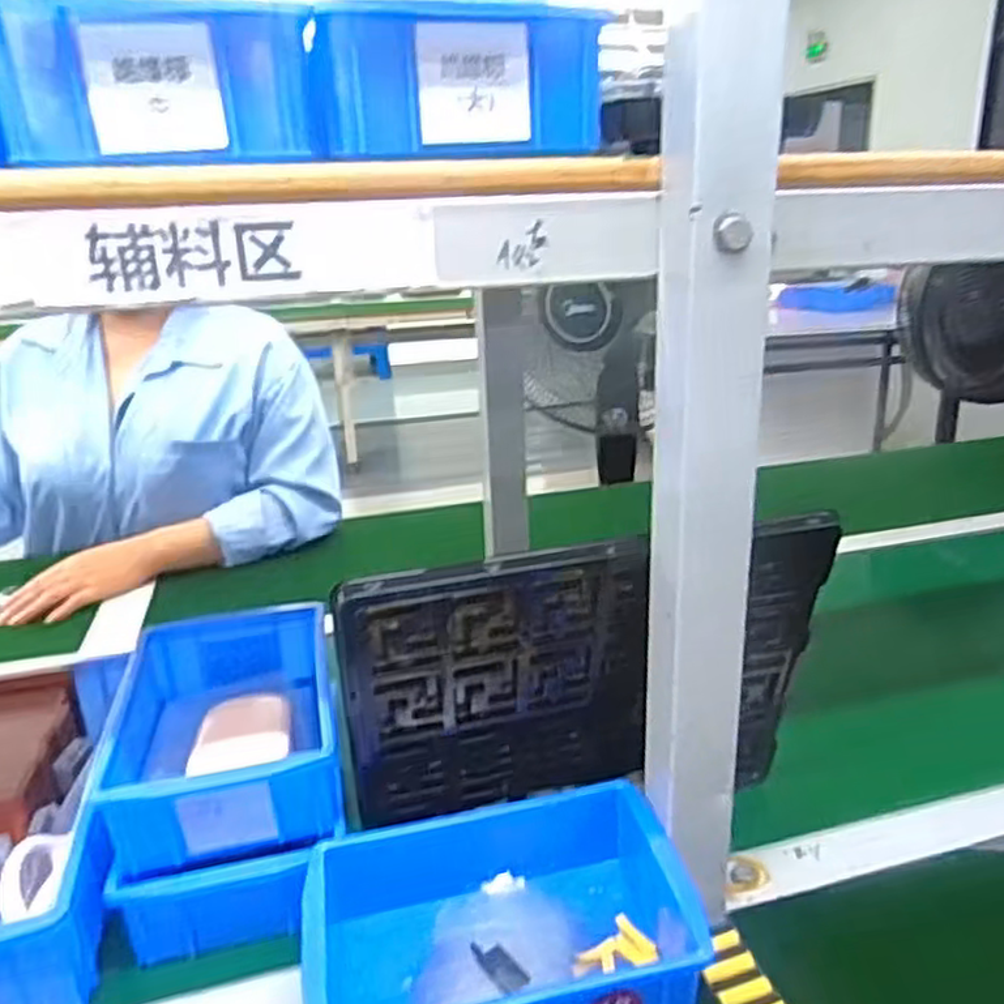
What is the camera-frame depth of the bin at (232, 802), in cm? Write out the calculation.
Edge pixels: (218, 616), (218, 863)
Real span across the view ≈ 16.7 cm
Span in pixels = 863 − 616 = 247 px
Focal length ≈ 840 px
Depth = focal length × real span ÷ span in pixels = 840 × 16.7 ÷ 247 = 56.8 cm
